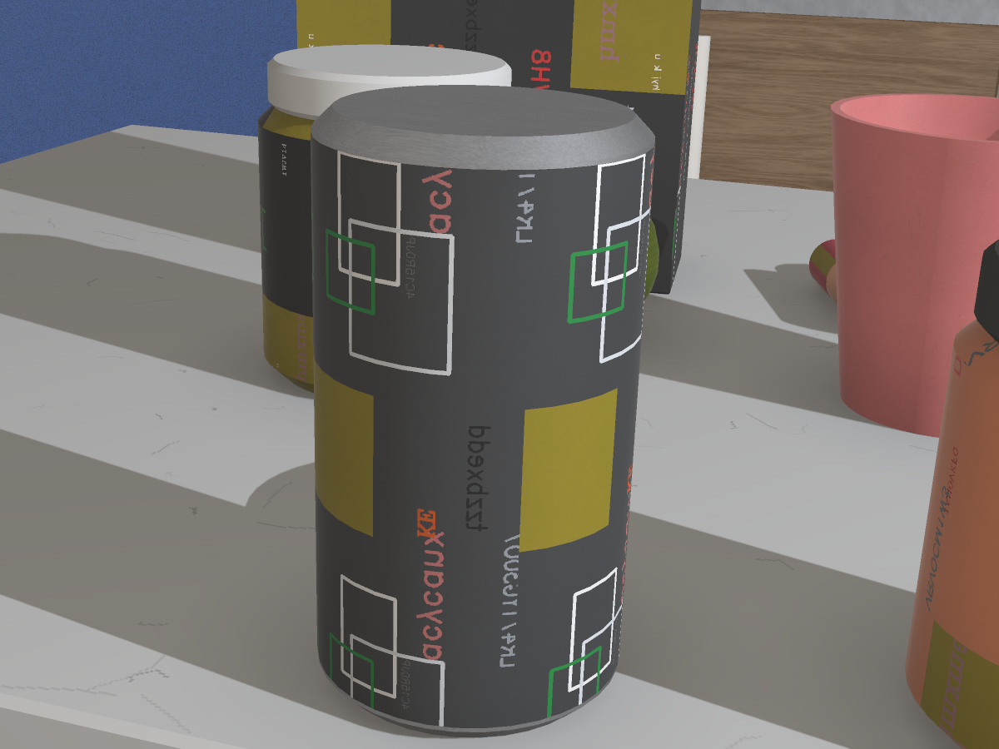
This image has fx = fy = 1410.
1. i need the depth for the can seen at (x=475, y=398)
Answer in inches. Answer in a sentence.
Seen from the camera, the can seen at (x=475, y=398) lies at a depth of 10.1 in.
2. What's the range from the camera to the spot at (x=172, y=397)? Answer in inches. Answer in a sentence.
In camera coordinates, the spot at (x=172, y=397) has a depth of 18.0 in.
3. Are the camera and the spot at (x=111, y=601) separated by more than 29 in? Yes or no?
No.
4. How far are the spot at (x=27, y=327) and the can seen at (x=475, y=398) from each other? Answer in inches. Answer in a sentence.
As the crow flies, the spot at (x=27, y=327) to the can seen at (x=475, y=398) is 12.3 in.
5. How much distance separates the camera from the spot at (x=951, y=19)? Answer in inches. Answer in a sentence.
From the lens, the spot at (x=951, y=19) is about 132.8 in away.
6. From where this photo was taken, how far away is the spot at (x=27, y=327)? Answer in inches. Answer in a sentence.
From the look of it, the spot at (x=27, y=327) is 20.4 in from the camera.
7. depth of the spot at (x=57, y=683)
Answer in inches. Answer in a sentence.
Measured from the camera, the spot at (x=57, y=683) is 11.8 in away.
